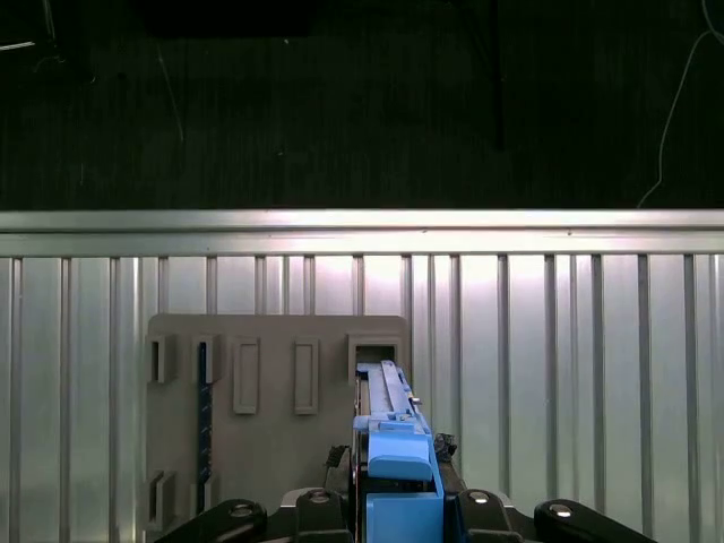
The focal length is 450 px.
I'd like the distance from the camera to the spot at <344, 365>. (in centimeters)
35.3
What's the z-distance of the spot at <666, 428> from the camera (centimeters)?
36.8
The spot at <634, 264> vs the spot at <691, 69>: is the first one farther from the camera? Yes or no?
No
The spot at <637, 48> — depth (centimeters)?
121.7
